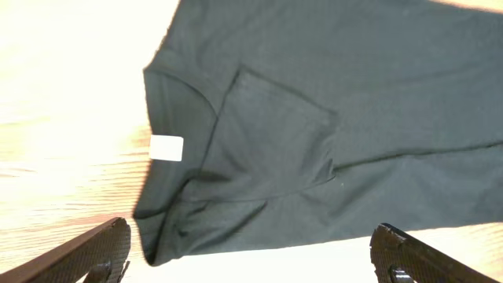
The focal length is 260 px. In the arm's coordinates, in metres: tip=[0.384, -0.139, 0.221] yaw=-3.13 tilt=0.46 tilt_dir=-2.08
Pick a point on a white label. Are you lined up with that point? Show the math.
White label: pixel (167, 145)
Where the gripper would land: (208, 158)
Gap right in the picture ~ -0.048 m
Gap up in the picture ~ 0.016 m
Picture right, in the arm's axes = (cos(yaw), sin(yaw)) = (cos(-3.13), sin(-3.13)) = (-1.000, -0.012)
Picture up, in the arm's axes = (-sin(yaw), cos(yaw)) = (0.012, -1.000)
Move = gap right * picture right + gap up * picture up = -0.048 * (-1.000, -0.012) + 0.016 * (0.012, -1.000) = (0.048, -0.015) m
Target = tip + move = (0.384, -0.139) + (0.048, -0.015) = (0.432, -0.154) m
Distance to move = sqrt(0.048**2 + (-0.015)**2) = 0.050 m
Lined up (within 0.02 m)? 0.050 >= 0.02, so no
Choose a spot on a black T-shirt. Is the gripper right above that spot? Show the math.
Black T-shirt: pixel (327, 97)
Where the gripper would land: (208, 158)
Gap right in the picture ~ 0.157 m
Gap up in the picture ~ 0.078 m
Picture right, in the arm's axes = (cos(yaw), sin(yaw)) = (cos(-3.13), sin(-3.13)) = (-1.000, -0.012)
Picture up, in the arm's axes = (-sin(yaw), cos(yaw)) = (0.012, -1.000)
Move = gap right * picture right + gap up * picture up = 0.157 * (-1.000, -0.012) + 0.078 * (0.012, -1.000) = (-0.156, -0.080) m
Target = tip + move = (0.384, -0.139) + (-0.156, -0.080) = (0.228, -0.219) m
Distance to move = sqrt((-0.156)**2 + (-0.080)**2) = 0.175 m
Lined up (within 0.02 m)? 0.175 >= 0.02, so no
